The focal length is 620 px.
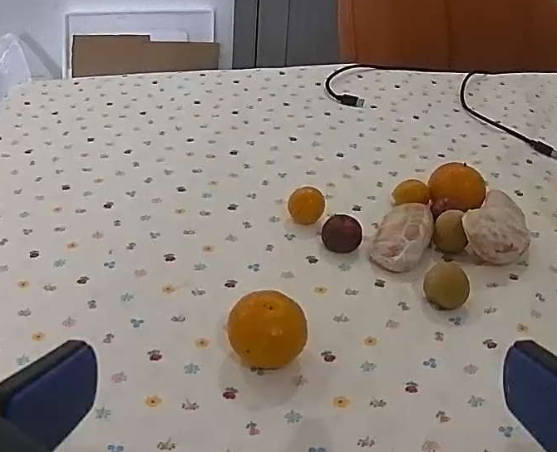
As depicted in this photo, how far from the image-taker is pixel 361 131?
1.817 ft

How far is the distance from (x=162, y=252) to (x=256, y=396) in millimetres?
133

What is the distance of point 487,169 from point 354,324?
23.5 cm

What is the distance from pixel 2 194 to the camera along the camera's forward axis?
1.435ft

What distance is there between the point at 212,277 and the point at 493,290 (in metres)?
0.172

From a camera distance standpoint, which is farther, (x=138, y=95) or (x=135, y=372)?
(x=138, y=95)

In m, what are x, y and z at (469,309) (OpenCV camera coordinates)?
(0.111, 0.049, 0.348)

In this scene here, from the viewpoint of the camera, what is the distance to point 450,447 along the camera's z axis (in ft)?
0.856

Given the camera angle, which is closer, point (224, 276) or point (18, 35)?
point (224, 276)

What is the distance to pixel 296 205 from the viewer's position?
1.366ft

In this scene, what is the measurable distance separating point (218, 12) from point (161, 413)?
1.704m

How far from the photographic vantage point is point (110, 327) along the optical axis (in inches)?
12.75

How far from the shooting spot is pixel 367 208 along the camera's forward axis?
444 millimetres

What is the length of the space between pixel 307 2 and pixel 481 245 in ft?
5.256

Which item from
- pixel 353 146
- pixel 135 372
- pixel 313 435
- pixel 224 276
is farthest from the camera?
pixel 353 146

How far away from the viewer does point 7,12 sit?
5.580ft

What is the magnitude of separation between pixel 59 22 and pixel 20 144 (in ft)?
4.682

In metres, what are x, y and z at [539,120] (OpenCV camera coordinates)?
(0.277, -0.110, 0.610)

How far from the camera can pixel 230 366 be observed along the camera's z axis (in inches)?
12.08

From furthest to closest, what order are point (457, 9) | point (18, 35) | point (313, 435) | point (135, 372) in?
1. point (18, 35)
2. point (457, 9)
3. point (135, 372)
4. point (313, 435)

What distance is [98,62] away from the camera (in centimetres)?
176.1

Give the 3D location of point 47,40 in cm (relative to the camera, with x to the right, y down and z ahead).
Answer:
(-72.2, -57.0, 177.2)

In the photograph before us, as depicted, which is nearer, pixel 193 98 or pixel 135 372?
pixel 135 372
